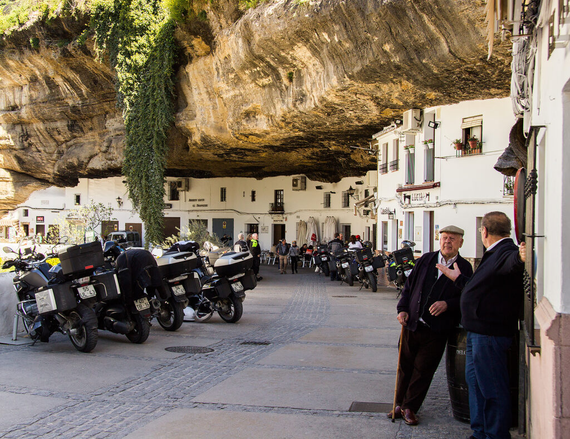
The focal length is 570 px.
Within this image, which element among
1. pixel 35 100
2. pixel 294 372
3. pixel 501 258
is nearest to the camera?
pixel 501 258

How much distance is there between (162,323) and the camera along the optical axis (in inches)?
392

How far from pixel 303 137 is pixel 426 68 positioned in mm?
8717

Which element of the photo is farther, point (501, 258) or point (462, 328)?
point (462, 328)

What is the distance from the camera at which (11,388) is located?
5961 mm

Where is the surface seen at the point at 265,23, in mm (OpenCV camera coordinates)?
(-547, -5602, 16172)

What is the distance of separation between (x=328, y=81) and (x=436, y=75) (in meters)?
3.16

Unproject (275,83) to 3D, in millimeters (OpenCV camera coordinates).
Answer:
(-304, -4507, 18812)

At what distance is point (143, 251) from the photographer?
30.0ft

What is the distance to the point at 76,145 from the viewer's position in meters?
33.1

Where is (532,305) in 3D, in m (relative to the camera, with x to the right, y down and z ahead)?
(1.58, 0.55, 3.63)

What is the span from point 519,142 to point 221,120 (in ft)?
62.5

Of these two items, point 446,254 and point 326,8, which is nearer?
point 446,254

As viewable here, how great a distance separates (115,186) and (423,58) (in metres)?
30.8

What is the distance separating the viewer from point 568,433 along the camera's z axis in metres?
2.72

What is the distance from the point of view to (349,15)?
13867 millimetres

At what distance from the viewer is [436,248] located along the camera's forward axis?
17.8m

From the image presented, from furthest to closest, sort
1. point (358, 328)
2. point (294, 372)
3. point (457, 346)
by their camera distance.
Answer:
1. point (358, 328)
2. point (294, 372)
3. point (457, 346)

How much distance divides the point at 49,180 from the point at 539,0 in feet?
125

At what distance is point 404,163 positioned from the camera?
19656 millimetres

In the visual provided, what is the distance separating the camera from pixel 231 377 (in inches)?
260

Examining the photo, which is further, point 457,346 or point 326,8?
point 326,8

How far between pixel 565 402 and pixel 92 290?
6.80 meters
